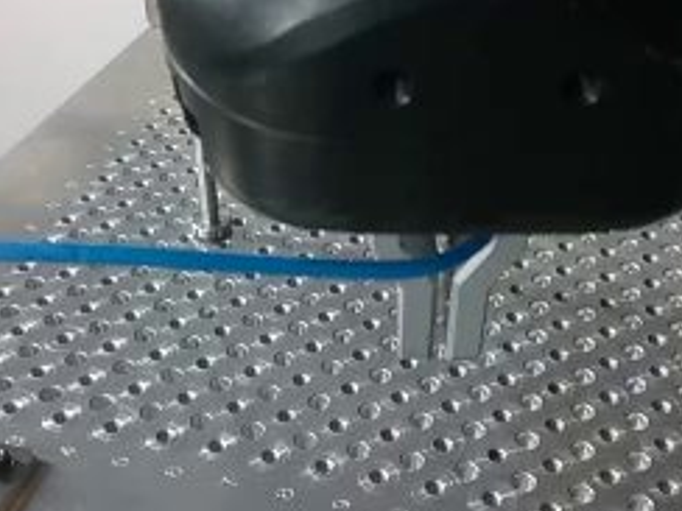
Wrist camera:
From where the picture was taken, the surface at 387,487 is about twenty-nine centimetres away.
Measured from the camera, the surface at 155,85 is fifty-four centimetres away.
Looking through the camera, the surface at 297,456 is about thirty centimetres away.
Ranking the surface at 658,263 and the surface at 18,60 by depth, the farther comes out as the surface at 18,60.
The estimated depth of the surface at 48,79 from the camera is one hundred sixty centimetres.
